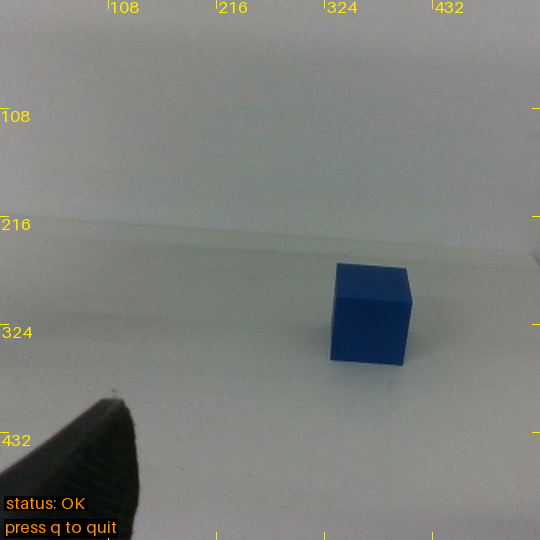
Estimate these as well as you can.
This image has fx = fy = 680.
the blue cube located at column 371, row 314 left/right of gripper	right
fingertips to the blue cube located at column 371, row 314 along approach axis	30.4 cm
